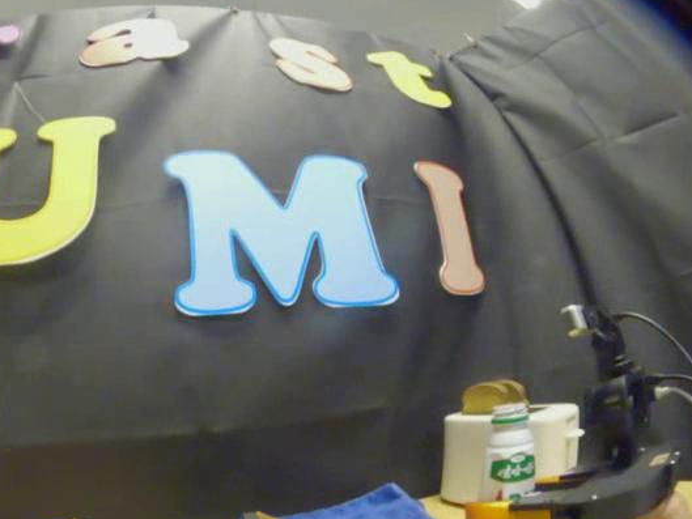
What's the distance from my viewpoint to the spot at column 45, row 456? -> The camera is separated from the spot at column 45, row 456 by 402 mm.
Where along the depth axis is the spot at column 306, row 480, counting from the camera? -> Relative to the camera, the spot at column 306, row 480 sits at a depth of 563 mm.
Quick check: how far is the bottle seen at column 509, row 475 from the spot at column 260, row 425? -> Measured point to point, the bottle seen at column 509, row 475 and the spot at column 260, row 425 are 367 mm apart.
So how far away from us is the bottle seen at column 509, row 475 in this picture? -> In this image, the depth of the bottle seen at column 509, row 475 is roughly 343 mm.
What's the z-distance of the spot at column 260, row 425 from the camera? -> The distance from the camera to the spot at column 260, row 425 comes out to 552 mm.
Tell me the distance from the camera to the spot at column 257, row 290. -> Seen from the camera, the spot at column 257, row 290 lies at a depth of 614 mm.
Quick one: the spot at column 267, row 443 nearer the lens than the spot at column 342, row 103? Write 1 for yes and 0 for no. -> 1
